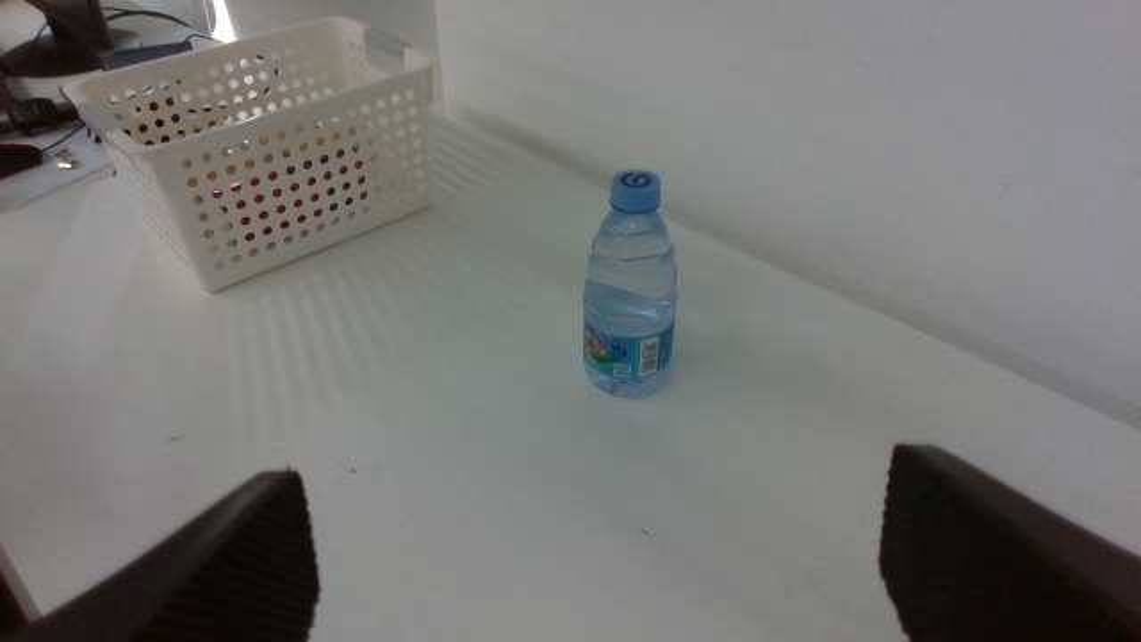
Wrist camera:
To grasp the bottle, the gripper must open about 0.06 meters.
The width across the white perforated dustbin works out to 0.26 meters.
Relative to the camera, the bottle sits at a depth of 0.53 meters.
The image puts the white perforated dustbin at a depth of 0.66 meters.
